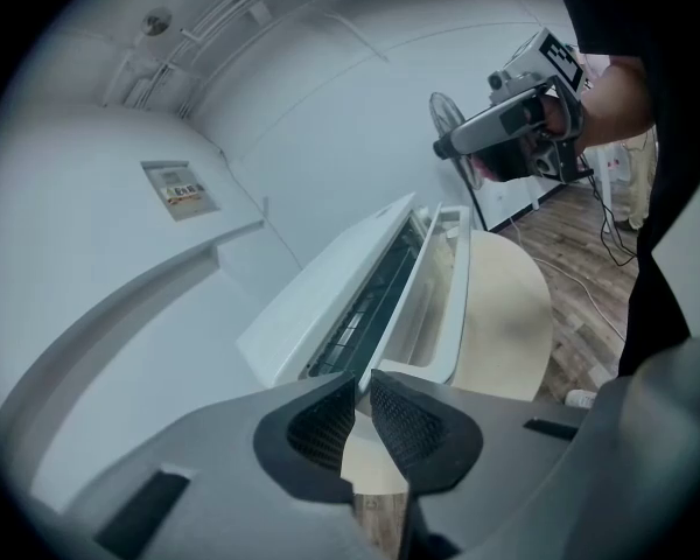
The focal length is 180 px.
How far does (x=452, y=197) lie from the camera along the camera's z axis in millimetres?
1484

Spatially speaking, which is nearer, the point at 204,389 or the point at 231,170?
the point at 204,389

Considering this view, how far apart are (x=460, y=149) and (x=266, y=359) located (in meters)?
0.261

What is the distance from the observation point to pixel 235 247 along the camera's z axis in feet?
3.915

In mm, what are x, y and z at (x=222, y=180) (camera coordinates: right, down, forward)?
(-1159, -905, 1293)

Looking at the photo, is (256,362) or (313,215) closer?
(256,362)

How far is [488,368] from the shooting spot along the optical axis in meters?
0.240

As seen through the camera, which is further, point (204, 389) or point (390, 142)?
point (390, 142)

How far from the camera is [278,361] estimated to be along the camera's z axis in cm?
13.4

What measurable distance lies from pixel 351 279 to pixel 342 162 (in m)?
1.615

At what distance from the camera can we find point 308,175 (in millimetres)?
1470

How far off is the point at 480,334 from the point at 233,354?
1.171 m

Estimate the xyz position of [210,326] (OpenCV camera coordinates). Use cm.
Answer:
(-80.7, 26.1, 85.9)

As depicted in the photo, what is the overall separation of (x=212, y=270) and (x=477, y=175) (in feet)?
6.842

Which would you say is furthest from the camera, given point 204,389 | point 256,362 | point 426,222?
point 204,389

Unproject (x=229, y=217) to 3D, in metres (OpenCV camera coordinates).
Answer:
(-0.955, -0.495, 1.214)

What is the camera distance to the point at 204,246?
964 mm

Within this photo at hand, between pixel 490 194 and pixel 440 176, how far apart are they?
0.596 metres

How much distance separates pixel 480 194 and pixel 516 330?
5.941 feet

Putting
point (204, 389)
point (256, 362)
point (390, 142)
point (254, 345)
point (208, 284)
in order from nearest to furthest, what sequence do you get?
1. point (256, 362)
2. point (254, 345)
3. point (204, 389)
4. point (208, 284)
5. point (390, 142)

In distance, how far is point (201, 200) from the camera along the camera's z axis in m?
1.045

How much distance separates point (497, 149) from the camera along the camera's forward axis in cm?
12.5

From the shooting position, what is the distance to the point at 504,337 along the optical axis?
0.256 metres
